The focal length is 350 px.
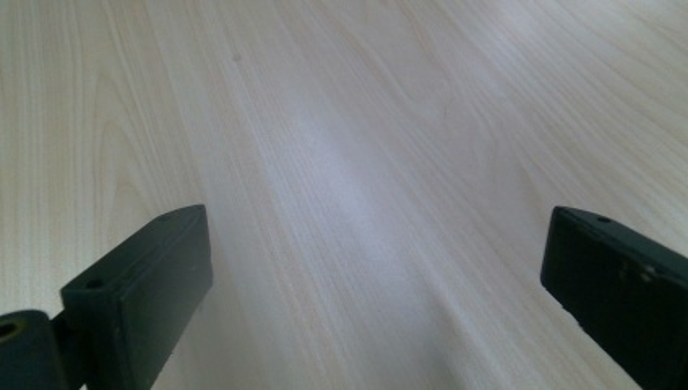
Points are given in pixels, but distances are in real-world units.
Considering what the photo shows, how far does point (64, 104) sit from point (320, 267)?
0.178 m

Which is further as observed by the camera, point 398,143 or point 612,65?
point 612,65

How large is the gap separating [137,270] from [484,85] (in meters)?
0.201

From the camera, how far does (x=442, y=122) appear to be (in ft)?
0.630

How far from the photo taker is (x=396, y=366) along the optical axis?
0.137 m

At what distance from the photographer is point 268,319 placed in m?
0.146

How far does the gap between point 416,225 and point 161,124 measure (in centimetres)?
14.7

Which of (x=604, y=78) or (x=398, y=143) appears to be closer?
(x=398, y=143)

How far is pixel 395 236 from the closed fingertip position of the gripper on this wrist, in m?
0.053

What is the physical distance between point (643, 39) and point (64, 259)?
0.346 m

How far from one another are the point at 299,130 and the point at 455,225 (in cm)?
9.4

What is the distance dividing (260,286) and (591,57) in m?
0.234

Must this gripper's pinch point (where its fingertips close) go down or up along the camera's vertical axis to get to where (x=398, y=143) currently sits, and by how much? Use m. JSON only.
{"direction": "up", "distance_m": 0.036}

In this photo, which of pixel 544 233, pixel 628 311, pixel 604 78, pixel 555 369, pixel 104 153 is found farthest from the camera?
pixel 604 78

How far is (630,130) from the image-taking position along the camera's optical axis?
0.619 ft

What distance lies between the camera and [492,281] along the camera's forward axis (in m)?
0.152

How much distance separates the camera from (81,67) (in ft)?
0.702

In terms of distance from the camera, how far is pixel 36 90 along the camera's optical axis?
206mm

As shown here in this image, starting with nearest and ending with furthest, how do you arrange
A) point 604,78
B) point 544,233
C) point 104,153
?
point 544,233, point 104,153, point 604,78

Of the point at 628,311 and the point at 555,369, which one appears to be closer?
the point at 628,311

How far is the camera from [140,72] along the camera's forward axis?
212 mm

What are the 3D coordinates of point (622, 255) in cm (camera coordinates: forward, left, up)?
(7.2, -5.8, -1.2)

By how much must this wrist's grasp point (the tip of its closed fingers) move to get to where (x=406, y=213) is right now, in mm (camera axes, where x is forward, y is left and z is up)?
(55, -21, 0)

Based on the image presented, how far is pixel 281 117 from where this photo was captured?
194 millimetres

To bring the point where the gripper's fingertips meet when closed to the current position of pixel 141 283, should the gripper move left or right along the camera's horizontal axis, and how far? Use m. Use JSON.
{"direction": "left", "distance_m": 0.045}

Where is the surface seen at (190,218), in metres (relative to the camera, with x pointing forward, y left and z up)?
(0.082, 0.035, -0.005)

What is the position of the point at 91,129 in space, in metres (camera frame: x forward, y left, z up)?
(0.192, 0.138, 0.037)
